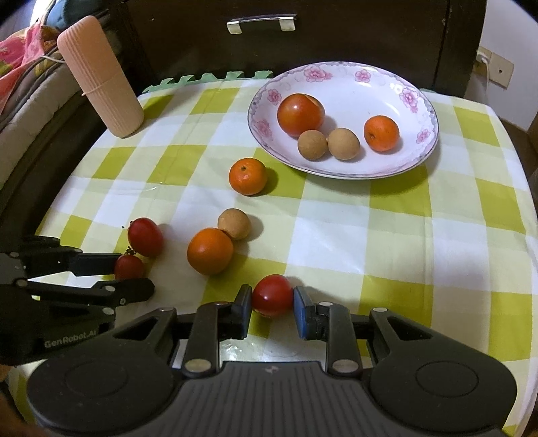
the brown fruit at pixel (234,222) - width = 26 mm
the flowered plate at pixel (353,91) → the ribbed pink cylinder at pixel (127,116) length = 294 mm
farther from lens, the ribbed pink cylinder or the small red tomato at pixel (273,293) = the ribbed pink cylinder
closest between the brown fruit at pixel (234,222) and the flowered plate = the brown fruit
